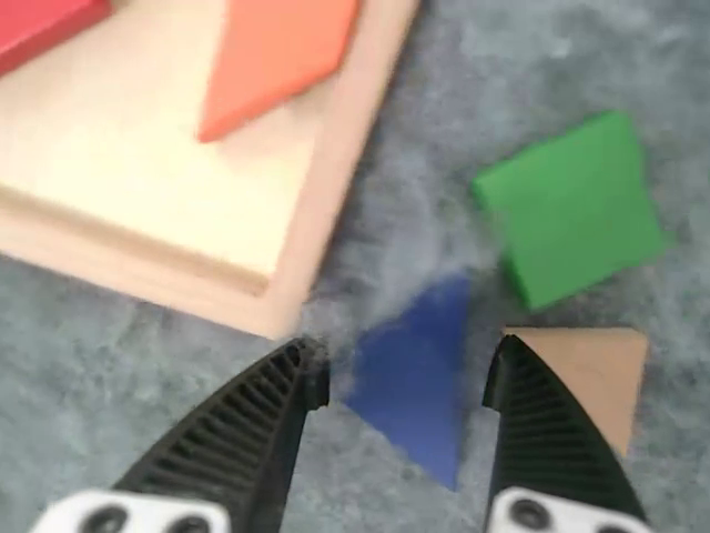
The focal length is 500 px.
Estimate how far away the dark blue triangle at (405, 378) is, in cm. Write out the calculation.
True size ≈ 2.8 cm
Endpoints: (353, 375), (461, 382)
Apparent size = sqrt((461 - 353)^2 + (382 - 375)^2) = 108 px
Distance = focal length * true size / apparent size = 500 * 2.8 / 108 = 13.0 cm
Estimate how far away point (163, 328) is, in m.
0.130
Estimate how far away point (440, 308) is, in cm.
12.7
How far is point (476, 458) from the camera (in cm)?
13.8
